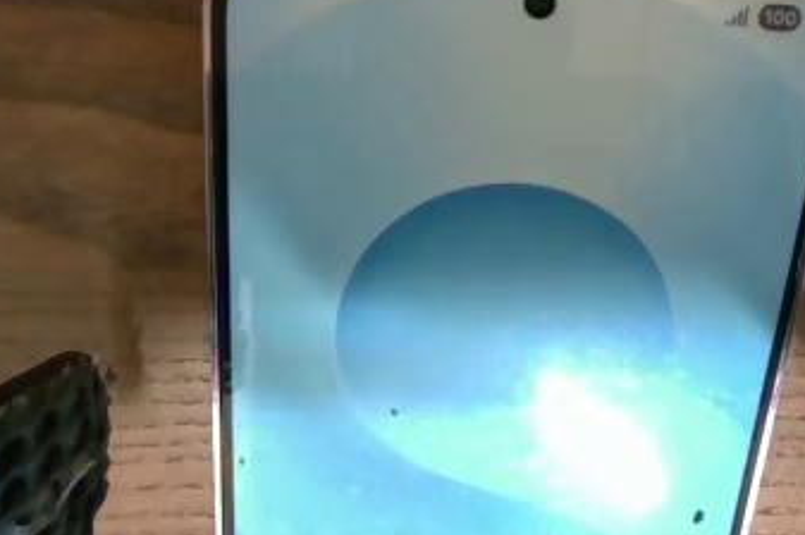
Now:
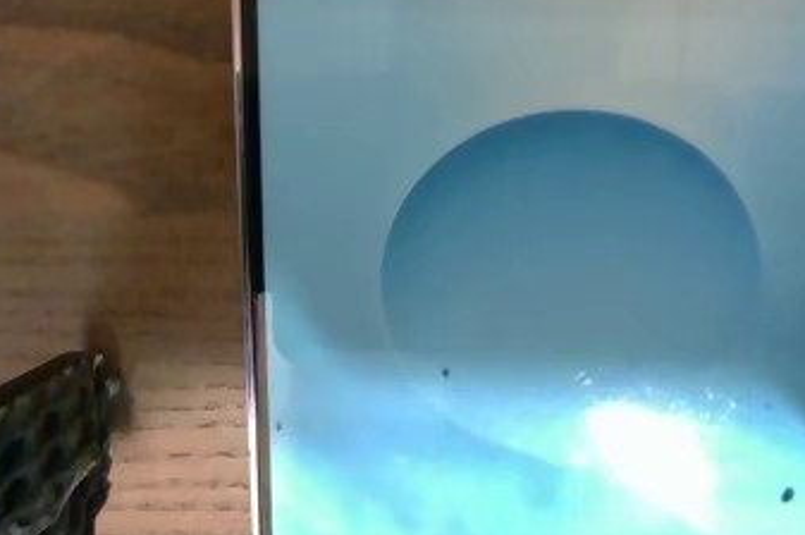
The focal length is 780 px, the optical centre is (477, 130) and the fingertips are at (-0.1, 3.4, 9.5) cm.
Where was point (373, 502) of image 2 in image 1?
[328, 532]
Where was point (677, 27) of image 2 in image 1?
[596, 114]
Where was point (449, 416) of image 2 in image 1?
[397, 450]
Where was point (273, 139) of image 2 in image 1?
[241, 207]
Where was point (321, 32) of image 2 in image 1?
[285, 114]
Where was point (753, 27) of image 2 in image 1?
[662, 114]
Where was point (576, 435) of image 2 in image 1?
[511, 467]
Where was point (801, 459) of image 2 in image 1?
[709, 486]
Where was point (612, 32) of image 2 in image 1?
[539, 117]
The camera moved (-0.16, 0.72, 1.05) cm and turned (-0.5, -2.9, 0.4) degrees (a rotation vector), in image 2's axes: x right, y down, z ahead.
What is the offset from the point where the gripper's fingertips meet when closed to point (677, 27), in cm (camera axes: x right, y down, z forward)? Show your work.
Match in image 1: (596, 114)
Lens distortion: small
Without the rotation = (596, 114) rotated by (0.5, 2.9, -0.4) degrees = (637, 106)
Shift in y = 106 − 27 = 79 px
Pixels from centre = 106 − 130 = -24 px
Depth = (focal length × move down − pixels from centre × move ahead) ÷ shift = (780 × 0.72 − (-24) × 1.05) ÷ 79 = (561.6 − (-25.2)) ÷ 79 = 586.8 ÷ 79 = 7.4 cm
Right of the camera = (x − centre x) × depth ÷ focal length = (677 − 477) × 7.4 ÷ 780 = 1.9 cm
Down from the camera = (y − centre y) × depth ÷ focal length = (27 − 130) × 7.4 ÷ 780 = -1.0 cm
From the fingertips = (right, down, depth) − fingertips = (1.9, -1.0, 7.4) − (-0.1, 3.4, 9.5) = (2.0, -4.4, -2.1) cm
Would the fingertips close on that exact spot? no
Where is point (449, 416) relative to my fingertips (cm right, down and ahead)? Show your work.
Match in image 1: (397, 450)
Lens distortion: small
Without the rotation = (397, 450) rotated by (0.5, 2.9, -0.4) degrees = (439, 441)
Shift in y = 441 − 416 = 25 px
Pixels from centre = 441 − 130 = 311 px
Depth = (focal length × move down − pixels from centre × move ahead) ÷ shift = (780 × 0.72 − 311 × 1.05) ÷ 25 = (561.6 − 326.55) ÷ 25 = 235.05 ÷ 25 = 9.4 cm
Right of the camera = (x − centre x) × depth ÷ focal length = (449 − 477) × 9.4 ÷ 780 = -0.3 cm
Down from the camera = (y − centre y) × depth ÷ focal length = (416 − 130) × 9.4 ÷ 780 = 3.4 cm
From the fingertips = (right, down, depth) − fingertips = (-0.3, 3.4, 9.4) − (-0.1, 3.4, 9.5) = (-0.2, 0.0, -0.1) cm
Would the fingertips close on that exact spot? yes
